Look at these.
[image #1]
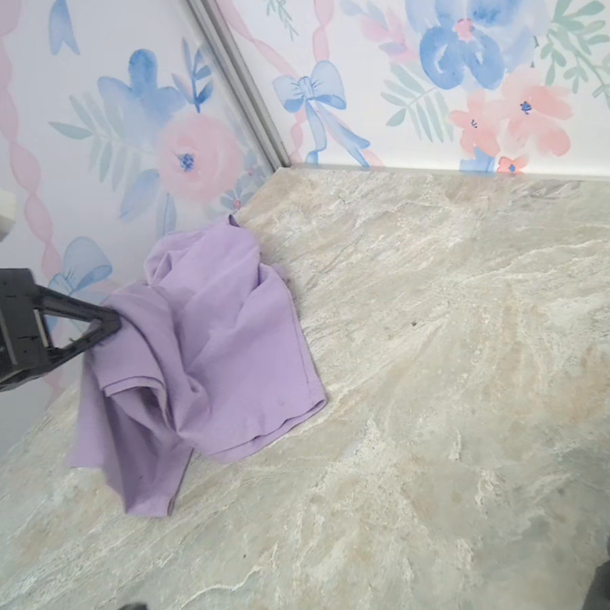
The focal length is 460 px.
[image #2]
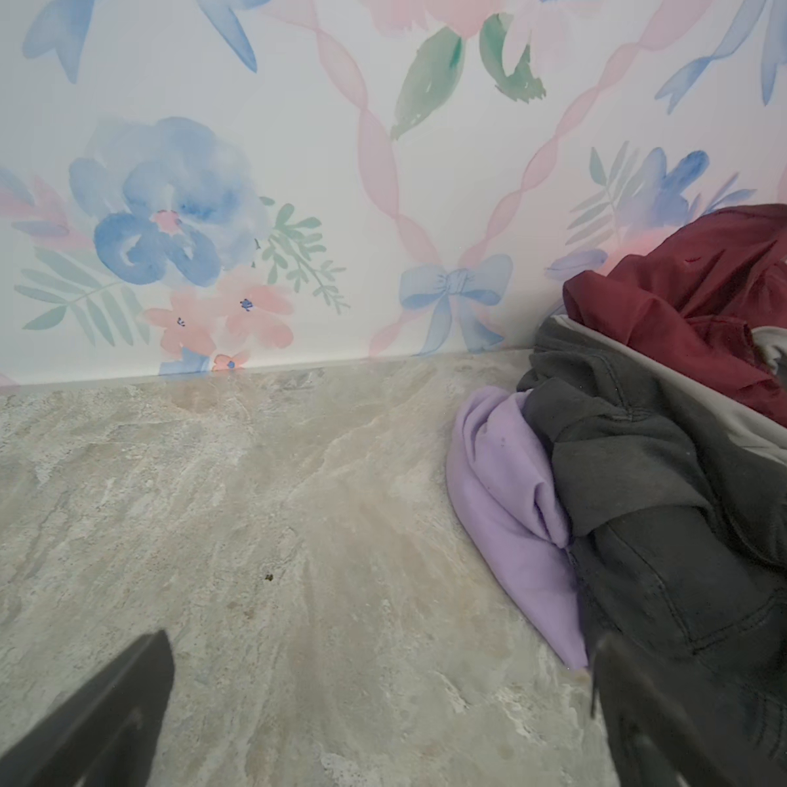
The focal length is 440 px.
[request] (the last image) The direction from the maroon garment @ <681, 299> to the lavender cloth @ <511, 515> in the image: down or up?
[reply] Down.
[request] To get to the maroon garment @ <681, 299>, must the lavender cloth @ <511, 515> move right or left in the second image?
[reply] Right.
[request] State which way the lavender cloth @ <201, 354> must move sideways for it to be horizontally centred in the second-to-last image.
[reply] Right.
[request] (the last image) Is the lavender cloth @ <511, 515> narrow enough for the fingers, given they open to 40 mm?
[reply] No.
